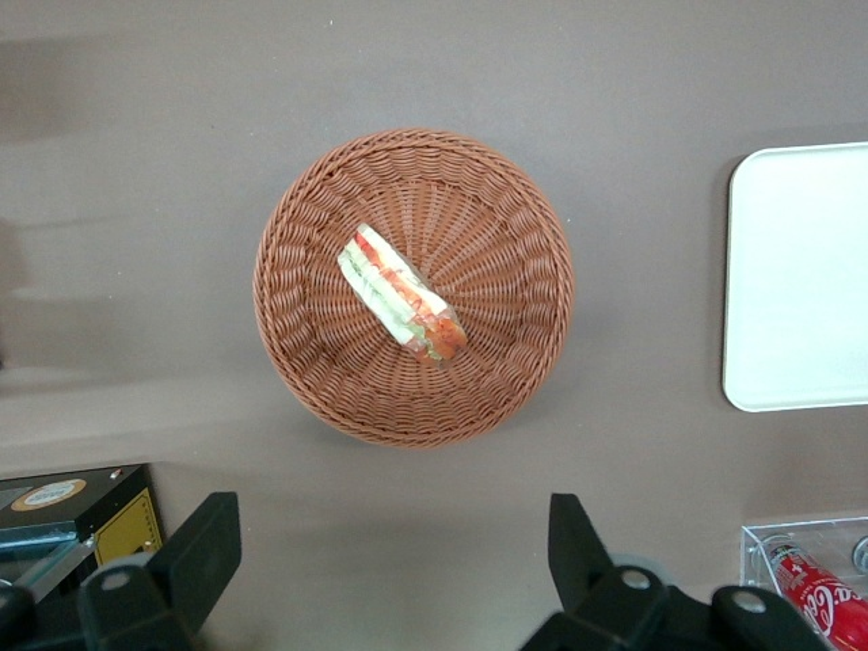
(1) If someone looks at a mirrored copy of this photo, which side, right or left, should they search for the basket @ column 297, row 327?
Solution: right
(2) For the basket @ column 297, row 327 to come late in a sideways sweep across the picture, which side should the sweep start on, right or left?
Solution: right
